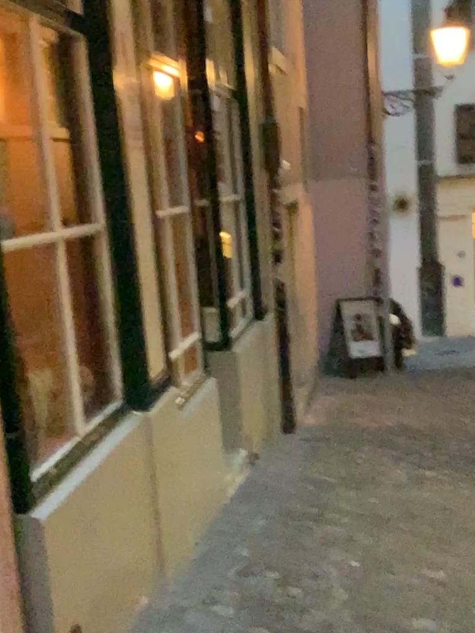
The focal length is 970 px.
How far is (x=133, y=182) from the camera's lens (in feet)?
12.9

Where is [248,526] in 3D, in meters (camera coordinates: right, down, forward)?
(0.06, 1.07, 4.87)

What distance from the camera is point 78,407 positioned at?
3830 millimetres

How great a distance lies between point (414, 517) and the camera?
4.97 meters

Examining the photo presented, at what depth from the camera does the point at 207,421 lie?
486 cm

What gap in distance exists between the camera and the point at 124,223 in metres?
3.96

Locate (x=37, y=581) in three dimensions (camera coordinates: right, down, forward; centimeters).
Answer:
(-60, 80, 286)

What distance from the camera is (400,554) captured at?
4437 millimetres

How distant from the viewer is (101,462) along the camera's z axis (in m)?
3.49

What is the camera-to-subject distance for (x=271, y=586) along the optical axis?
13.3 ft

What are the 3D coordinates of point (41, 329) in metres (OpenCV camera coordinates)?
(-0.79, 0.05, 3.87)

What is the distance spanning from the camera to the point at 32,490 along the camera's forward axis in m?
3.02
